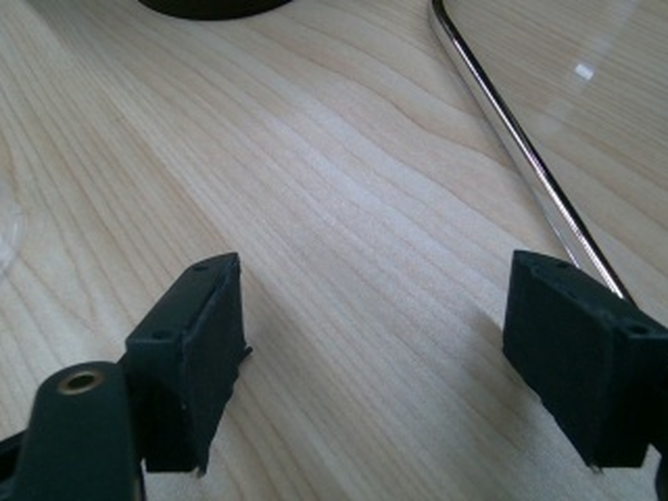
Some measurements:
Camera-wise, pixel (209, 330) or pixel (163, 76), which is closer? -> The closer one is pixel (209, 330).
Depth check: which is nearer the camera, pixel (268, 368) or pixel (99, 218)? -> Pixel (268, 368) sits closer.
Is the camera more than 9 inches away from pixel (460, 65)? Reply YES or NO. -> NO
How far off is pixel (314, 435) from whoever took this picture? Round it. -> The depth is 4 inches.
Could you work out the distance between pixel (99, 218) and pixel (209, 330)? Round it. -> Roughly 3 inches in a straight line.
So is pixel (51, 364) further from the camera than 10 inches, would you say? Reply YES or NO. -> NO
